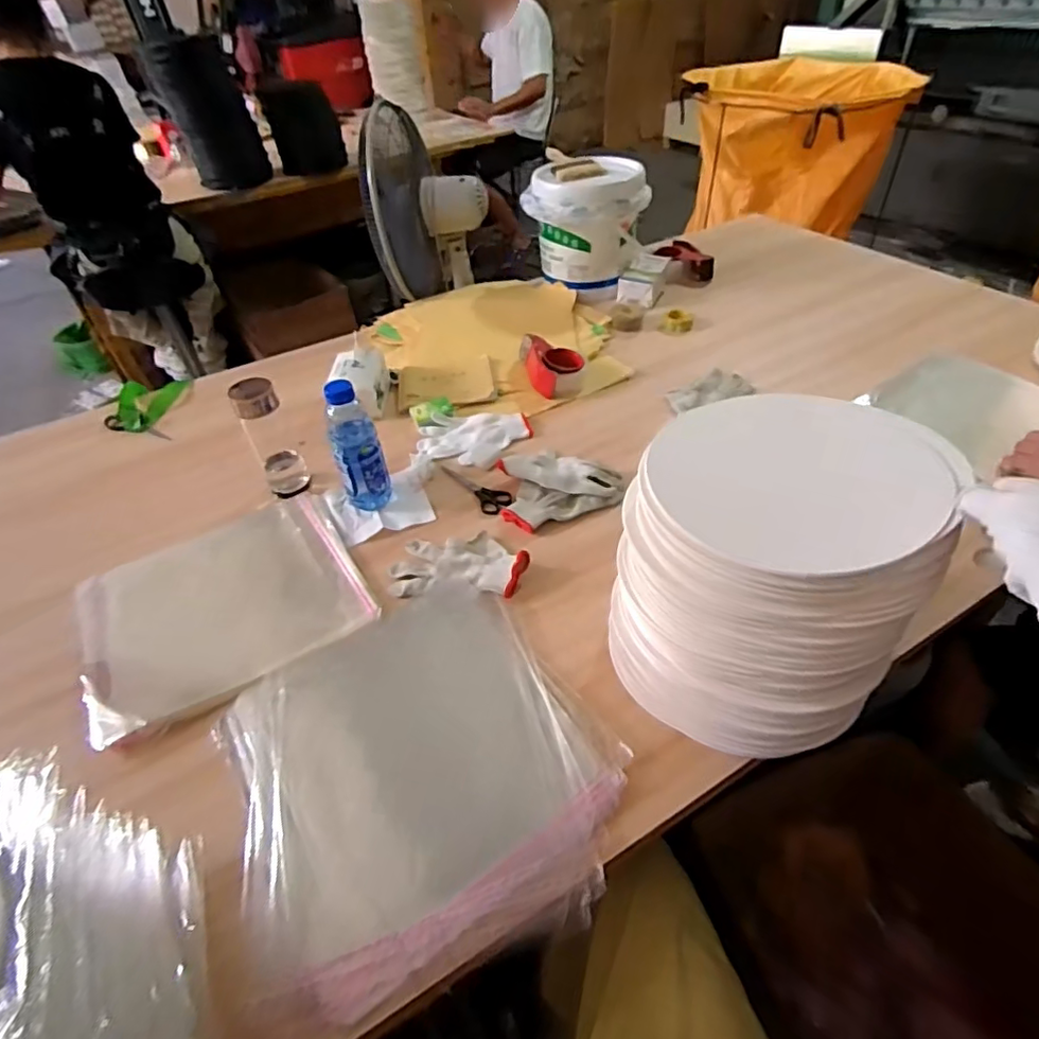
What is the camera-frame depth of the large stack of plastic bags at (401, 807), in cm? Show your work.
Opposite edges: (248, 942), (628, 749)
Actual size parallel to the image plane: about 45.1 cm
Apparent size = sqrt((628 - 248)^2 + (942 - 749)^2) = 426 px
Focal length: about 590 px
Distance from the camera = focal length * actual size / apparent size = 590 * 45.1 / 426 = 62.5 cm
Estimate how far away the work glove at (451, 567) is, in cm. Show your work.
Opposite edges: (394, 565), (529, 565)
Actual size parallel to the image plane: about 18.5 cm
Apparent size = 529 - 394 = 135 px
Distance from the camera = focal length * actual size / apparent size = 590 * 18.5 / 135 = 80.9 cm
